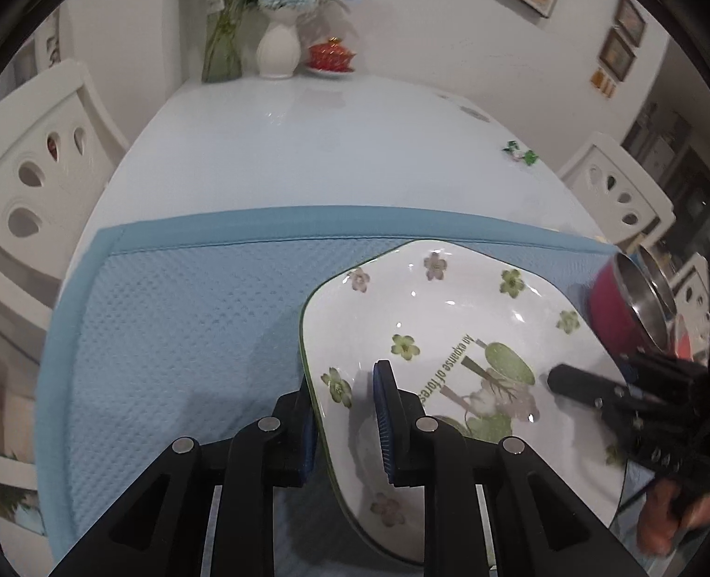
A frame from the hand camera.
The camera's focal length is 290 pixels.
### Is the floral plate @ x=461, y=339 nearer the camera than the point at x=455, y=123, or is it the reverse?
The floral plate @ x=461, y=339

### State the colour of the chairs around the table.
White

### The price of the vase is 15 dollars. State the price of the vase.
The vase costs 15 dollars.

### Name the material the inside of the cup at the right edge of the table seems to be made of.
Shiny metal, likely stainless steel

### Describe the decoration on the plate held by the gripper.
It has small green and greyish flowers around it, with a tree design and some lettering in the middle.

